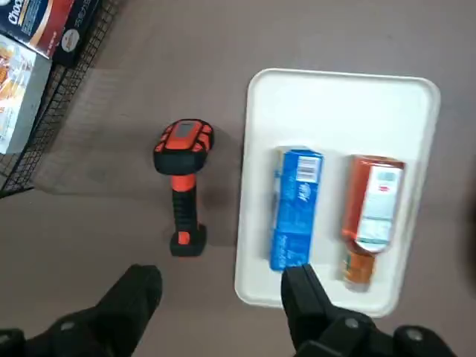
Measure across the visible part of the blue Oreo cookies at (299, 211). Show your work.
Real size ≈ 5.4 cm
Opposite edges: (276, 208), (315, 214)
Size in the image = sqrt((315 - 276)^2 + (214 - 208)^2) = 39 px
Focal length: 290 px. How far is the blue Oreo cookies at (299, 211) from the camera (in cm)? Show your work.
Distance from the camera = focal length * real size / size in the image = 290 * 5.4 / 39 = 40.2 cm
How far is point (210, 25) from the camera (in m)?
0.407
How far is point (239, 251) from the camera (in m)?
0.475
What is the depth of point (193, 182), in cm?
38.6
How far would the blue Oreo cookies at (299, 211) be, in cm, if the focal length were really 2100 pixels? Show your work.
Distance from the camera = focal length * real size / size in the image = 2100 * 5.4 / 39 = 290.8 cm
